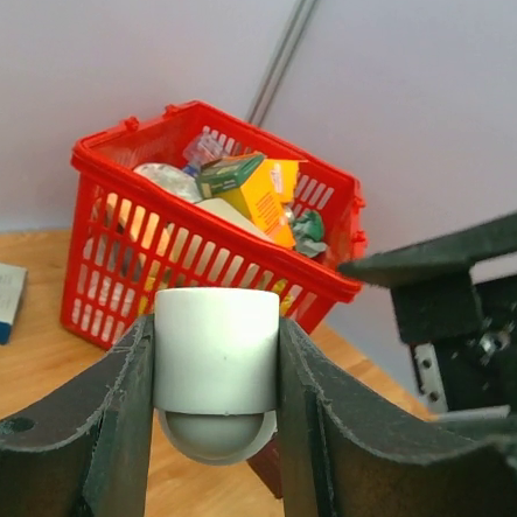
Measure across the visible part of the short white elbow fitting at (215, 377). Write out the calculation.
Actual size ≈ 4.6 cm
Edges: (214, 465), (217, 288)
Size in pixels = √((217 − 214)² + (465 − 288)²) = 177 px
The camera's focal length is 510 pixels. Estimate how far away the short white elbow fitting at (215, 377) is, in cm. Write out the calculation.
Depth = focal length × actual size / size in pixels = 510 × 4.6 / 177 = 13.3 cm
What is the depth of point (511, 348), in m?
0.276
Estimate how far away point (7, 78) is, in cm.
64.5
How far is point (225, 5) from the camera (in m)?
0.818
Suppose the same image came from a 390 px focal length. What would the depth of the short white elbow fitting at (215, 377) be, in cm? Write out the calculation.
Depth = focal length × actual size / size in pixels = 390 × 4.6 / 177 = 10.1 cm
